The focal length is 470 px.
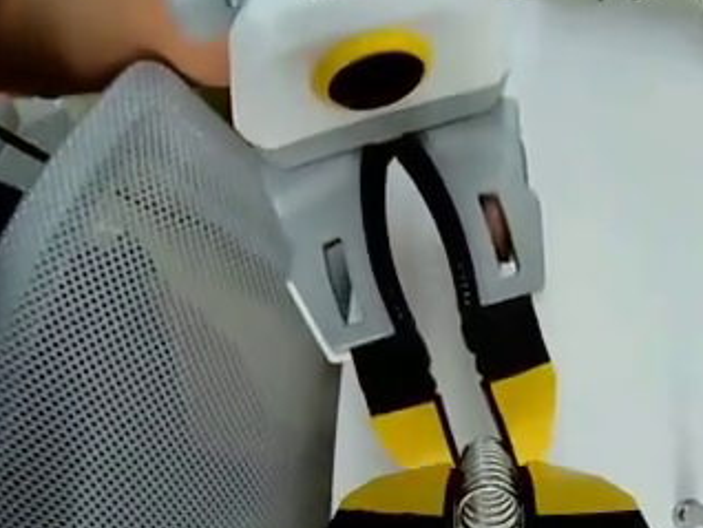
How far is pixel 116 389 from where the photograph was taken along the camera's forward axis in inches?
7.15

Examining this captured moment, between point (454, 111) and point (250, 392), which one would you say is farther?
point (250, 392)

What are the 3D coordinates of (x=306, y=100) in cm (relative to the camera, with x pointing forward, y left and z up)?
(10.4, 1.2, 3.7)

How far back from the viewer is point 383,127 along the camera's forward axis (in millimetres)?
129

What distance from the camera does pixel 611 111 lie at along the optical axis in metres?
0.301

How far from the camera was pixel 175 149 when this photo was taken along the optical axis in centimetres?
20.8

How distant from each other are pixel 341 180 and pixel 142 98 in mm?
117

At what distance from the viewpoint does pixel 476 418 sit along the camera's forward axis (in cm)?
22.7

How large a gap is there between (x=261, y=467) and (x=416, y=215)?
18.1cm

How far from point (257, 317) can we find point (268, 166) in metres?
0.127

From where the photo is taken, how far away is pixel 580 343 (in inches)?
8.99

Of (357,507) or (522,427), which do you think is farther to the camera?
(522,427)

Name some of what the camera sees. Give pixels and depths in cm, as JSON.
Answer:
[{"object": "coil", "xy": [491, 487], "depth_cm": 10.6}]

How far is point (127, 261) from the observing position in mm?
191

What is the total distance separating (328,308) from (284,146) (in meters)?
0.049

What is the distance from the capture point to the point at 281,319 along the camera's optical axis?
0.879ft

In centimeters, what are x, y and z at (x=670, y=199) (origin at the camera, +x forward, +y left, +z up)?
(25.2, -20.5, 4.3)

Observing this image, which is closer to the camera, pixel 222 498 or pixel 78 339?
pixel 78 339
